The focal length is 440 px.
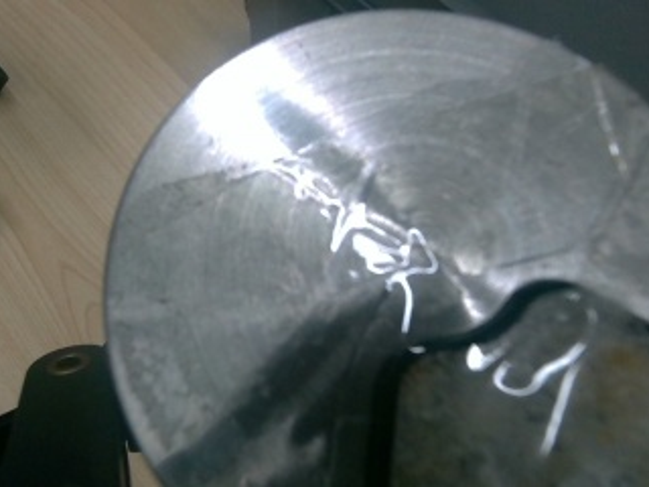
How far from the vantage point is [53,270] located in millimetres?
236

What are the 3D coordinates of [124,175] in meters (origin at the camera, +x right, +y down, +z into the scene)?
(-0.122, -0.042, 0.266)

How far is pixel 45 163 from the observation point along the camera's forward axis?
0.861 feet

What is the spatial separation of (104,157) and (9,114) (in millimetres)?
71

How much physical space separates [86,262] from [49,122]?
104 mm

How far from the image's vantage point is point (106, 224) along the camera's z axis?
0.823 ft

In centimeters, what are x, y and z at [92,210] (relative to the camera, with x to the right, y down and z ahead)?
(-13.6, -2.0, 25.3)

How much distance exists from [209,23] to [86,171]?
0.494 feet

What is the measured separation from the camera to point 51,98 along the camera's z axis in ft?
0.927

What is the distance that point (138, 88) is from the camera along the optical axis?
294 mm

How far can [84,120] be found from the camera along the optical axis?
27.8cm

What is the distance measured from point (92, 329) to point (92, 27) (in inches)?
8.85

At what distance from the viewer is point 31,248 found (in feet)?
0.785

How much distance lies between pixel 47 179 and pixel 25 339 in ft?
0.317

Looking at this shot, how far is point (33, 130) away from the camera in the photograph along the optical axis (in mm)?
271

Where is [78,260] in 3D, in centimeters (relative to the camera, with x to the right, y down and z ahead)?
(-13.7, 1.0, 24.0)

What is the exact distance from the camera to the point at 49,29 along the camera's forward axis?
0.307 metres
